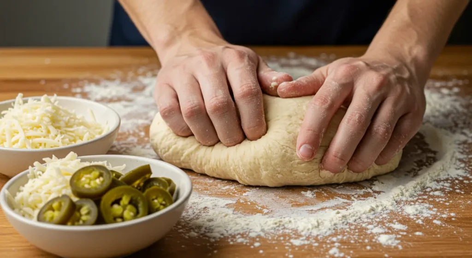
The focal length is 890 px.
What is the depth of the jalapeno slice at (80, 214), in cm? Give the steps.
Edges: (67, 221), (96, 221)
True size: about 1.9 cm
Size in pixels = 96 - 67 = 29 px
Distance = focal length * true size / size in pixels = 890 * 1.9 / 29 = 58.3 cm
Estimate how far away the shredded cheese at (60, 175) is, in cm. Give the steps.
Edges: (20, 214), (124, 165)
True size: about 8.0 cm
Size in pixels = sqrt((124 - 20)^2 + (214 - 165)^2) = 115 px
Distance = focal length * true size / size in pixels = 890 * 8.0 / 115 = 61.9 cm
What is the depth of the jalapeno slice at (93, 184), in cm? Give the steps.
Edges: (69, 182), (112, 182)
True size: about 2.9 cm
Size in pixels = 112 - 69 = 43 px
Distance = focal length * true size / size in pixels = 890 * 2.9 / 43 = 60.0 cm
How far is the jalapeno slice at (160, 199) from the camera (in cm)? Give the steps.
Edges: (147, 203), (172, 196)
True size: about 1.8 cm
Size in pixels = sqrt((172 - 147)^2 + (203 - 196)^2) = 26 px
Distance = focal length * true size / size in pixels = 890 * 1.8 / 26 = 61.6 cm
